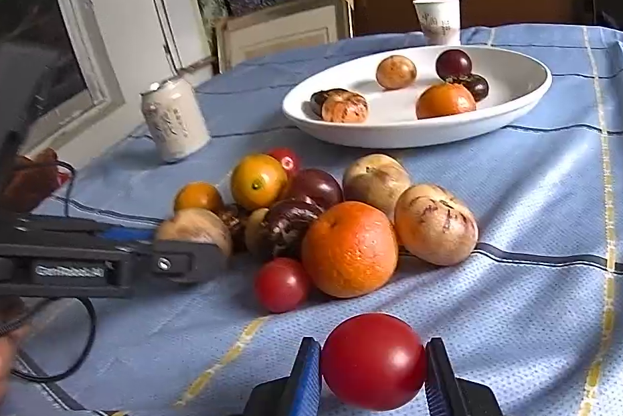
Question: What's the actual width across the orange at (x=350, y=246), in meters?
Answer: 0.045

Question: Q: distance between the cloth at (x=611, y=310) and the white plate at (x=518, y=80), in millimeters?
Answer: 289

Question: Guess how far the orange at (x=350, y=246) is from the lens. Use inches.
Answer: 7.2

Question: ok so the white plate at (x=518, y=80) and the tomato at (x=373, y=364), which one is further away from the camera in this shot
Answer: white plate

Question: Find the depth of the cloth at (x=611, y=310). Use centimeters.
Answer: 16.4

